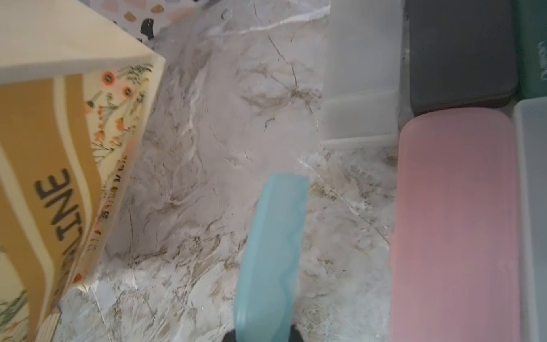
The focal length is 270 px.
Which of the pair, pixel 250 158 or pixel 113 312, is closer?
pixel 250 158

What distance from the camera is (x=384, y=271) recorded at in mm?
234

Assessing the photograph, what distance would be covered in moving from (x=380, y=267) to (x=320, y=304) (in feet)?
0.21

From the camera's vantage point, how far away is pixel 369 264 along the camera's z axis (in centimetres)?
24.1

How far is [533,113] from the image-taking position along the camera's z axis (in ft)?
0.64

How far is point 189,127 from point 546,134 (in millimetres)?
388

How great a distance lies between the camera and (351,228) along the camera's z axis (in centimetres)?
25.6

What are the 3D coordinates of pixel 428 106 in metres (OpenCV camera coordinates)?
(0.125, -0.047, 0.230)

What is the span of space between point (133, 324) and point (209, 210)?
20.1cm

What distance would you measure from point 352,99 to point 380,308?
176 millimetres

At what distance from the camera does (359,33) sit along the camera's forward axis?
0.919 feet

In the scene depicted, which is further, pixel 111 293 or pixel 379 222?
pixel 111 293

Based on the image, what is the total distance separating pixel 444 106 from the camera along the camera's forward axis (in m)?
0.23

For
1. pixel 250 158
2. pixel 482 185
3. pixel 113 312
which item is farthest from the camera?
pixel 113 312

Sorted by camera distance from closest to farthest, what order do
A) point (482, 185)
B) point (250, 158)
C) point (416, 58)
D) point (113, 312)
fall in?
point (482, 185) < point (416, 58) < point (250, 158) < point (113, 312)

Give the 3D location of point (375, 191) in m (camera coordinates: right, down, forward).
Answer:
(0.093, 0.019, 0.254)

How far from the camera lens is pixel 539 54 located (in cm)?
20.0

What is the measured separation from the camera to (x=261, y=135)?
1.116ft

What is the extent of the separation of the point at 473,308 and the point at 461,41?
18.8cm

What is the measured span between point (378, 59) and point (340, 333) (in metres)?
0.23

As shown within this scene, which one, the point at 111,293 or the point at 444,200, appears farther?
the point at 111,293

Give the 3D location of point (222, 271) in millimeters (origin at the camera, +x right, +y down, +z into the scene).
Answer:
(-62, 113, 318)

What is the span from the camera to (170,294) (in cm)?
35.2
